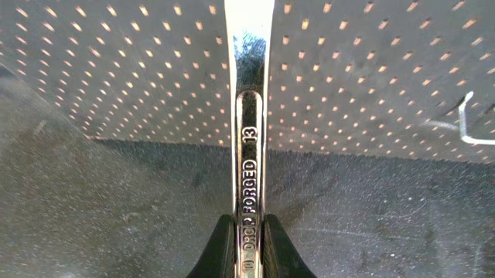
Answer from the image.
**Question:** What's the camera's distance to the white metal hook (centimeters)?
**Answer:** About 25.1 cm

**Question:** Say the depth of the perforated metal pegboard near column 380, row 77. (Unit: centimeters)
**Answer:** About 20.5 cm

